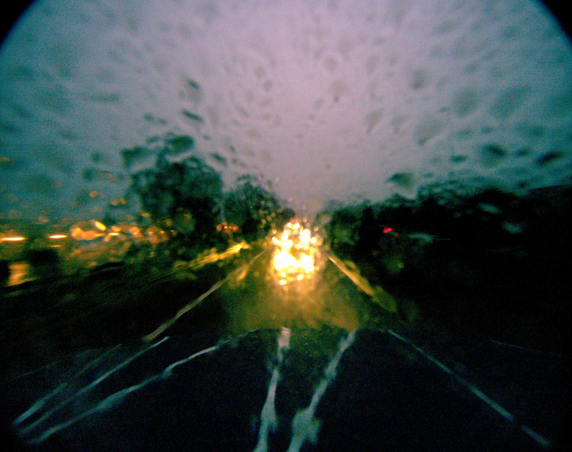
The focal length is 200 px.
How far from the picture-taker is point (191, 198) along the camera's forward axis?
11096 millimetres

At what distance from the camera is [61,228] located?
32.5 meters

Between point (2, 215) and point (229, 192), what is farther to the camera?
point (2, 215)

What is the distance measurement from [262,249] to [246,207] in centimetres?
796

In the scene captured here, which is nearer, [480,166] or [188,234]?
[188,234]

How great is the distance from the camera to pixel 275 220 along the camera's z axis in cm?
3544

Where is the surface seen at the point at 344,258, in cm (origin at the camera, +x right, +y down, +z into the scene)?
(268, 139, 935)

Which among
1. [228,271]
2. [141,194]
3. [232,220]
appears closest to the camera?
[228,271]

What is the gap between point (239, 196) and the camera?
22004 millimetres

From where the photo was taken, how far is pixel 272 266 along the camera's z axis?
8739 millimetres

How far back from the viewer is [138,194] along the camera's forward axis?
9311 millimetres

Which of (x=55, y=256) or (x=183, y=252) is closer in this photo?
(x=183, y=252)

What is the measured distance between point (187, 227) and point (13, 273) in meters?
20.0

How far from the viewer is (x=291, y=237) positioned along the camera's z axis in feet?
44.7

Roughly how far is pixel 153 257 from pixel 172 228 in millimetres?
18251

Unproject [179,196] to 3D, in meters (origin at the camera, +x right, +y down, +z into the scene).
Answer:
(-5.29, -1.57, 9.83)

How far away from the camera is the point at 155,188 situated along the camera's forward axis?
9.26 meters

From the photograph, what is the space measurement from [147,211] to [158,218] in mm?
556

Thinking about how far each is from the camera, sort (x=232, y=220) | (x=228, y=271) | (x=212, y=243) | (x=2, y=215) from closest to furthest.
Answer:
(x=228, y=271)
(x=212, y=243)
(x=232, y=220)
(x=2, y=215)

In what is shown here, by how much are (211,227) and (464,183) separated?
13.9 meters

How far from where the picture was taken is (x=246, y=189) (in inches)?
977

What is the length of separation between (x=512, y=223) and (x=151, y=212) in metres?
20.1

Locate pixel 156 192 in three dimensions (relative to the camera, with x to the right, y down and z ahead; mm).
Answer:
(-6043, -1667, 9280)
